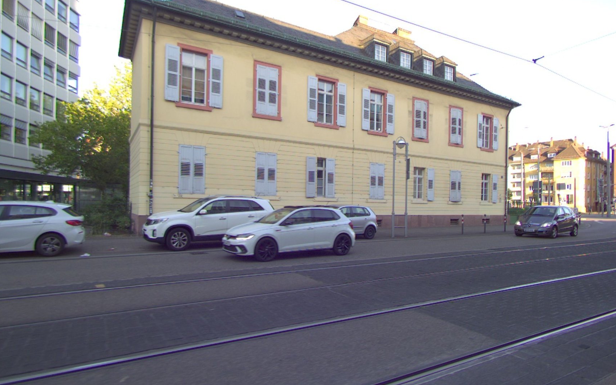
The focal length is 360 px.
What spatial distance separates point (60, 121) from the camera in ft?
77.9

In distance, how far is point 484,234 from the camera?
17.4m

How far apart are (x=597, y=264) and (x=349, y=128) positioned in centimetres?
1337

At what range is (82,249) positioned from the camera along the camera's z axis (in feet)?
34.4

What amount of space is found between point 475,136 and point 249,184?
17520 mm

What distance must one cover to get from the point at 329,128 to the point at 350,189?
3477mm

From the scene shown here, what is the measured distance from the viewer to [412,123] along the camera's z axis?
73.5 ft

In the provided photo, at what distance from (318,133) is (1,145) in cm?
2709

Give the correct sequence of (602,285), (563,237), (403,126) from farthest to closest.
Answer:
(403,126), (563,237), (602,285)

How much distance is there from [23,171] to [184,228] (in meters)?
26.5

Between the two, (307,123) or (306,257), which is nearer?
(306,257)

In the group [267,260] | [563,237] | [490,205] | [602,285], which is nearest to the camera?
[602,285]

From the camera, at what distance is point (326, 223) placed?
416 inches

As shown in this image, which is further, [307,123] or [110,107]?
[110,107]

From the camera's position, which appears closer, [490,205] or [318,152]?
[318,152]

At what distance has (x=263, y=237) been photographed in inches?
376

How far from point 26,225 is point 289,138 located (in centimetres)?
1129

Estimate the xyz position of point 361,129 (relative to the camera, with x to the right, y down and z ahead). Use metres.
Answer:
(3.03, -3.46, 20.32)

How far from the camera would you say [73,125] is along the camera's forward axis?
24.3 m

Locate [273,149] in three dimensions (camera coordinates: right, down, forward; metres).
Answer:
(-1.71, -2.01, 17.51)

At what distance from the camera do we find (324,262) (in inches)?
322

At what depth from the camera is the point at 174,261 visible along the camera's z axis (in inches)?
352

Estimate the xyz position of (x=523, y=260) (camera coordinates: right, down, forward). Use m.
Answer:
(5.24, 1.59, 8.65)
